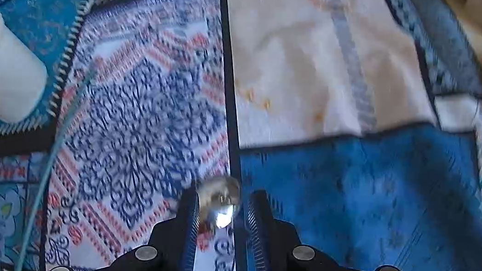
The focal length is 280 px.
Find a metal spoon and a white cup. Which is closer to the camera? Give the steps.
Metal spoon: pixel (219, 194), depth ≈ 18.9 cm
White cup: pixel (4, 82), depth ≈ 21.5 cm
Compare the depths: 18.9 < 21.5
Closer: metal spoon
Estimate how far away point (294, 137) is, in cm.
19.4
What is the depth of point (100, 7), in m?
0.302
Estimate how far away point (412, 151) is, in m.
0.165
